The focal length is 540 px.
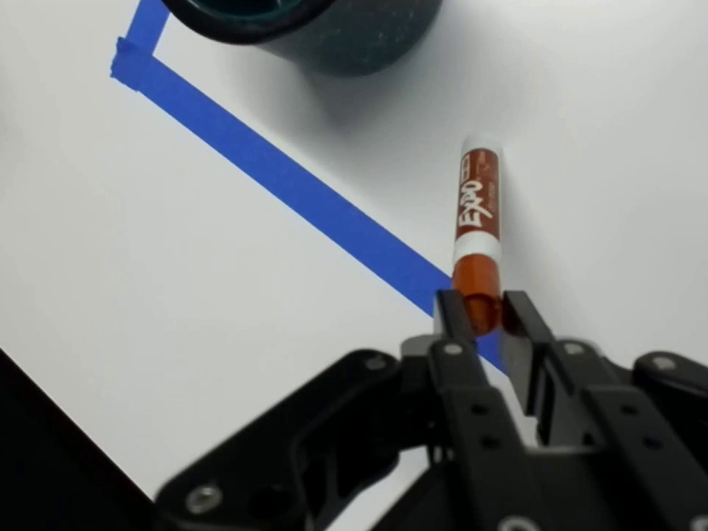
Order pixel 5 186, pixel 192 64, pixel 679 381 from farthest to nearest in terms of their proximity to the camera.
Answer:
pixel 5 186, pixel 192 64, pixel 679 381

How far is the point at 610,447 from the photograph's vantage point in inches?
3.41

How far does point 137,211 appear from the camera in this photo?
0.358 m

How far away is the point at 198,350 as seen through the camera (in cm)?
35.4

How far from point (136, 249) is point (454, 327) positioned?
281 millimetres

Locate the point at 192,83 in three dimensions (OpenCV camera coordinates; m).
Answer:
(-0.095, -0.107, 0.325)

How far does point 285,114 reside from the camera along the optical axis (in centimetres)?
30.2

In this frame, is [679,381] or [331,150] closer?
[679,381]

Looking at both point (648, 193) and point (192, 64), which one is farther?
point (192, 64)

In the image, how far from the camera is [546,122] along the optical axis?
0.808 ft

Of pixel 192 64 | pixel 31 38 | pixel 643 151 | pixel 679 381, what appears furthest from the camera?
pixel 31 38

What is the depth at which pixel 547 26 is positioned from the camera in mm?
240

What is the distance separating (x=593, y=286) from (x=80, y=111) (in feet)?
1.091

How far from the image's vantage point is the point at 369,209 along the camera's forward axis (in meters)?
0.290

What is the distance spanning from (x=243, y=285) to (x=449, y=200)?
5.43 inches

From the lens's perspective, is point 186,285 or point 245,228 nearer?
point 245,228

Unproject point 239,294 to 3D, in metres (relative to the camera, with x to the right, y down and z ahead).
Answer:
(-0.070, 0.018, 0.334)

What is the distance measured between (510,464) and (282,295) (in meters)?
0.249

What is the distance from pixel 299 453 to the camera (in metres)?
0.093

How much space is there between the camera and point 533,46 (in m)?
0.244

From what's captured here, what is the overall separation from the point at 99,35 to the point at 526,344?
1.108 ft

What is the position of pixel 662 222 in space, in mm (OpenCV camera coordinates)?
(136, -19, 232)

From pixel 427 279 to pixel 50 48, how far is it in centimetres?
29.4
